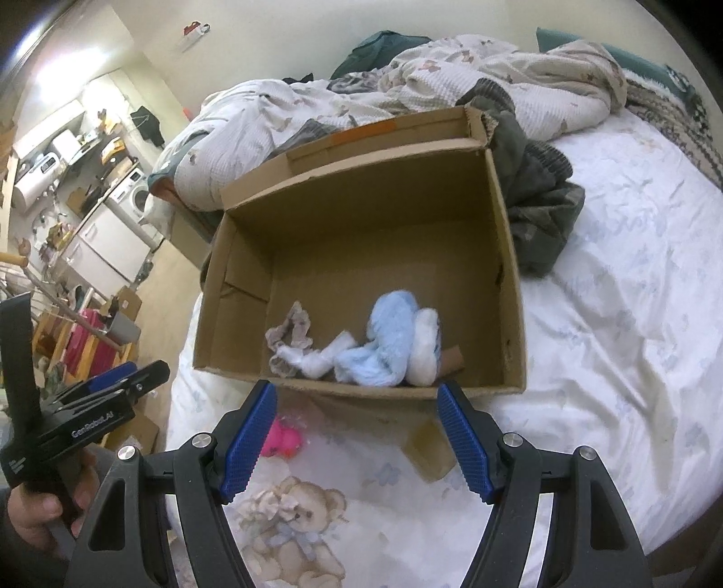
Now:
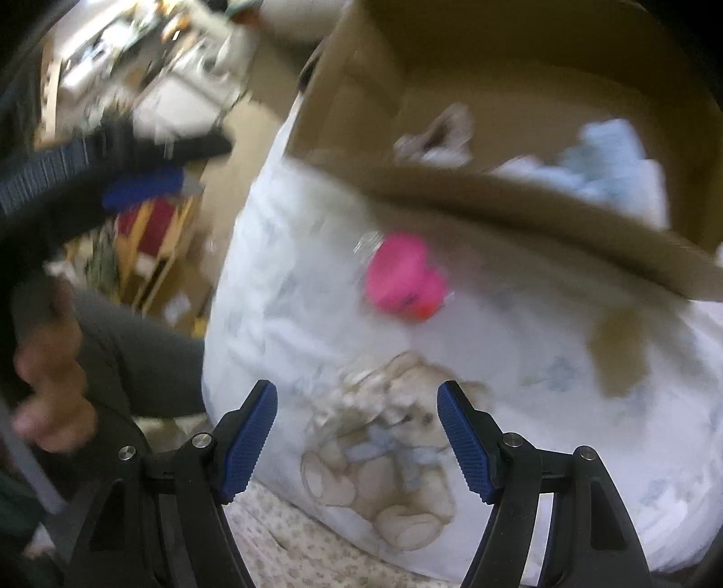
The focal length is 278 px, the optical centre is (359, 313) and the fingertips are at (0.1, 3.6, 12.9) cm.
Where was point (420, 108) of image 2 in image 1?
[281, 296]
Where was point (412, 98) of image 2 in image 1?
[277, 284]
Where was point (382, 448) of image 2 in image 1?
[287, 536]
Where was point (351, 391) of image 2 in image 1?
[254, 503]
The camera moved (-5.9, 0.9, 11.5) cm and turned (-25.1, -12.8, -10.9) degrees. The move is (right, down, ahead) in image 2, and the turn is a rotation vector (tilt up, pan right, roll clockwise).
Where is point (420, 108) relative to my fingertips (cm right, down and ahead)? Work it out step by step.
Same point in image 1: (281, 296)
Lens distortion: too large to triangulate
Depth ≈ 19.8 cm
Right of the camera ≈ 5.5 cm
Down from the camera ≈ -18.6 cm
Offset = (right, down, depth) − fingertips = (5.5, -18.6, 19.8) − (0.1, 3.6, 12.9) = (5.4, -22.2, 6.9) cm
Between the fingers? no
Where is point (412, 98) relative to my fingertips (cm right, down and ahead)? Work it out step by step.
Same point in image 1: (277, 284)
Lens distortion: too large to triangulate
Depth ≈ 20.1 cm
Right of the camera ≈ 5.0 cm
Down from the camera ≈ -20.2 cm
Offset = (right, down, depth) − fingertips = (5.0, -20.2, 20.1) − (0.1, 3.6, 12.9) = (4.9, -23.8, 7.2) cm
Between the fingers? no
